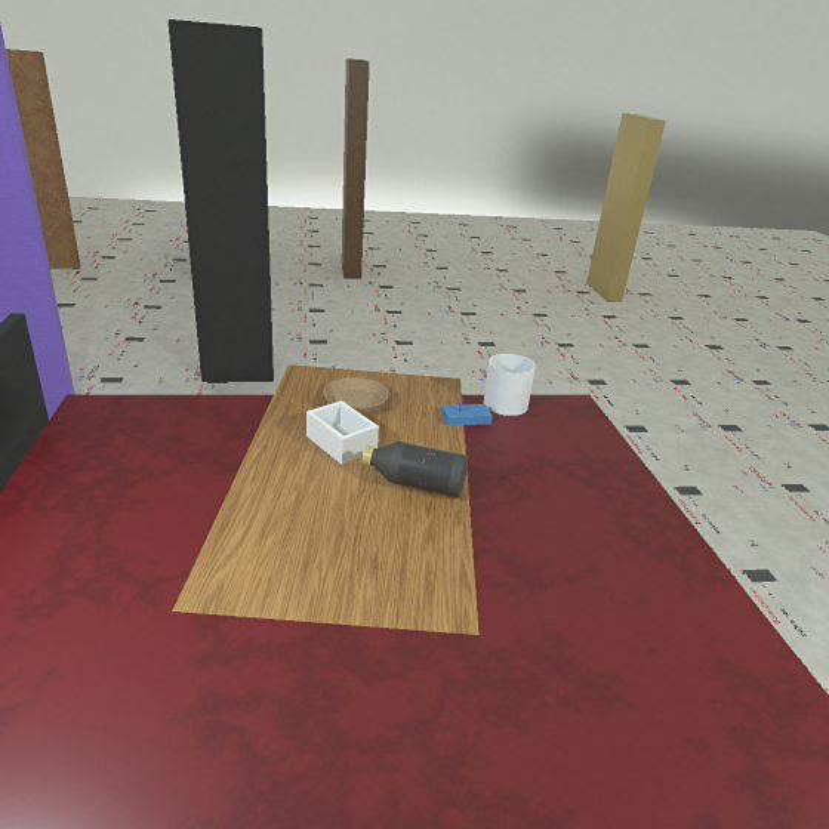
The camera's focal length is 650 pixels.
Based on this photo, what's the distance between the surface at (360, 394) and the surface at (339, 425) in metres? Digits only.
0.120
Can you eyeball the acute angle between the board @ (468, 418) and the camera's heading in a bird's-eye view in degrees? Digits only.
75
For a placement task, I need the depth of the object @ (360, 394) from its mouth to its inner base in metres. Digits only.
0.020
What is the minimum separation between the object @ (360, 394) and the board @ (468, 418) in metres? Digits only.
0.097
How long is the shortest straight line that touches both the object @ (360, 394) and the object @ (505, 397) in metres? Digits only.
0.181
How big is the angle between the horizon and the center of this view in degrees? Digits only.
29
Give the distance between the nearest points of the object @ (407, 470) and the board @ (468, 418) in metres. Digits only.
0.158
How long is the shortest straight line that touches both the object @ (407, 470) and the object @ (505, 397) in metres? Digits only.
0.238
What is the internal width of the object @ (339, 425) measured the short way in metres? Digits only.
0.055
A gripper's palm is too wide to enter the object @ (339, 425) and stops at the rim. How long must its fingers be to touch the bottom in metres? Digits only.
0.039
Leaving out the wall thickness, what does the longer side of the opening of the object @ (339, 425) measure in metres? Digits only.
0.087
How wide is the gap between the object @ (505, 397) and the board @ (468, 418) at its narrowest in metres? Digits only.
0.015
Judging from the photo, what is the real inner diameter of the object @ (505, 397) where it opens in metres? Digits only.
0.079
